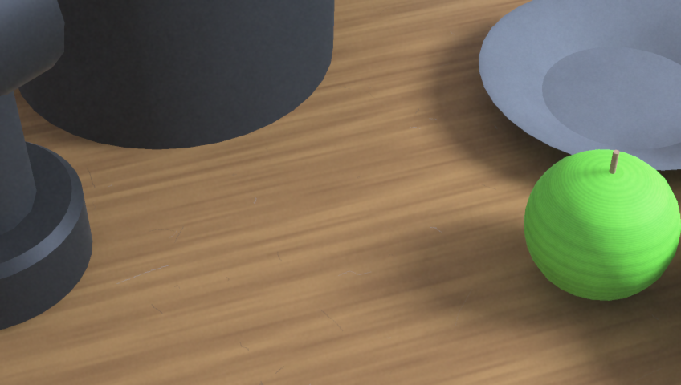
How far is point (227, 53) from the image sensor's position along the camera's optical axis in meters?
0.529

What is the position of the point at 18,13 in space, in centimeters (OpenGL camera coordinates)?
(-11.2, 6.2, -41.4)

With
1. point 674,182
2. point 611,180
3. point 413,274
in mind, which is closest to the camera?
point 611,180

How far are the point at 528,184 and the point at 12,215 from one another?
227 mm

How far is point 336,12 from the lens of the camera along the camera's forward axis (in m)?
0.642

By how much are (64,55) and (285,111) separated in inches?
4.27

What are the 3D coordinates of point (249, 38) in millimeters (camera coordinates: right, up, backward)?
(-41, 69, -530)

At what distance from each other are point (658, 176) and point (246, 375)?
0.178 m

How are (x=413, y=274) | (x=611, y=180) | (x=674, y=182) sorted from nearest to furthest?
(x=611, y=180)
(x=413, y=274)
(x=674, y=182)

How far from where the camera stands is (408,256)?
50.6 centimetres

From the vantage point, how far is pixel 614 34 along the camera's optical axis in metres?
0.614

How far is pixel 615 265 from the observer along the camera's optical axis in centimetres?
45.2

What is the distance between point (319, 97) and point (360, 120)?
0.090ft

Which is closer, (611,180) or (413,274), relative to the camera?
(611,180)

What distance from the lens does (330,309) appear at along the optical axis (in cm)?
48.3

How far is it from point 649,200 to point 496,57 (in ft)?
0.502

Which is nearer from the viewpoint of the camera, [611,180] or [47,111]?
[611,180]

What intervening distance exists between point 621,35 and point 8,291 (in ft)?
1.103

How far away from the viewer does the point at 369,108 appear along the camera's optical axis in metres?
0.580

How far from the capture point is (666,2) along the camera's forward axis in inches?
24.29

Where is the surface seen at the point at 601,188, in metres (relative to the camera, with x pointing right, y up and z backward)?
(0.100, 0.002, -0.455)

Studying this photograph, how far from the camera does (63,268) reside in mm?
474

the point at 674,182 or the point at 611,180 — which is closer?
the point at 611,180
